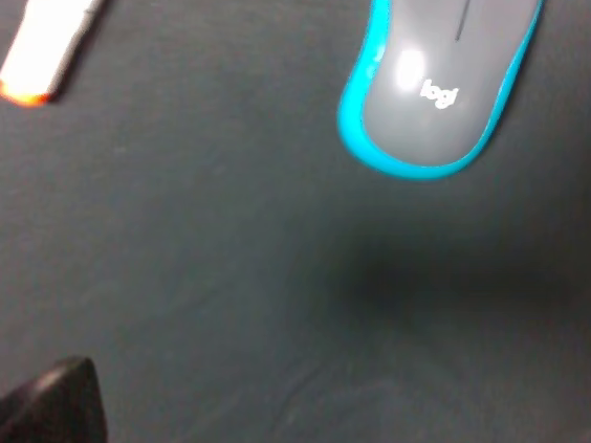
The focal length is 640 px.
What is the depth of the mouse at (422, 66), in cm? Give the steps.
Real size ≈ 5.4 cm
Edges: (360, 48), (510, 92)
Apparent size = √((510 - 360)² + (92 - 48)²) = 156 px
Distance from the camera = focal length × real size / apparent size = 640 × 5.4 / 156 = 22.2 cm
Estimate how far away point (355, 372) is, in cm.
27.6
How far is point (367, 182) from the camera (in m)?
0.253
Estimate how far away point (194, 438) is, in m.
0.278
